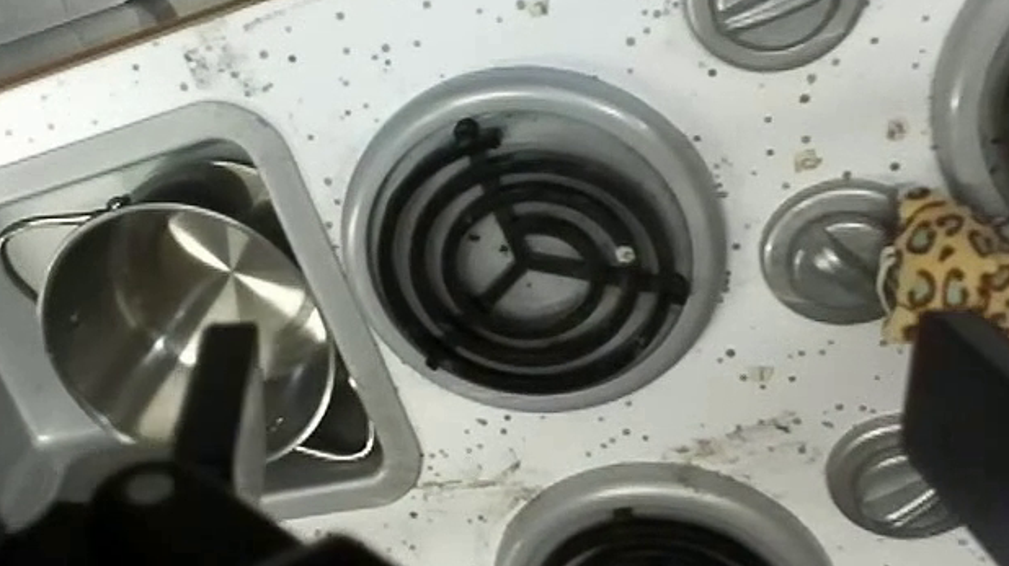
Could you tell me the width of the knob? About 3.8 centimetres
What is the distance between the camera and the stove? About 38.5 centimetres
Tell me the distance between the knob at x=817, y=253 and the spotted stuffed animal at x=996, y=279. About 5.5 centimetres
